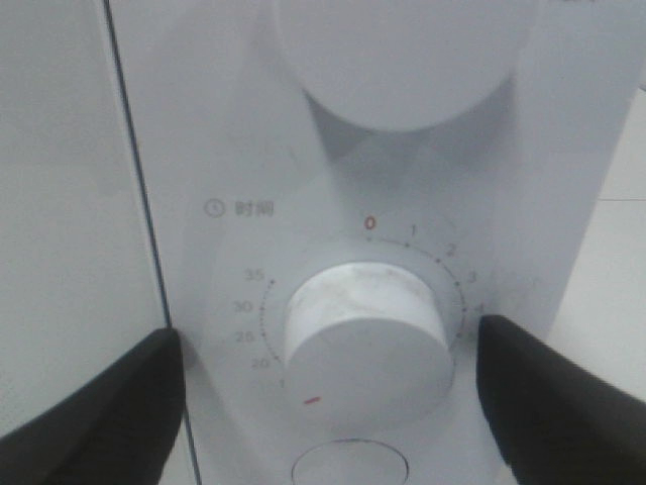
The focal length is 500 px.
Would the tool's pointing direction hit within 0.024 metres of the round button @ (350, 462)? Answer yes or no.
no

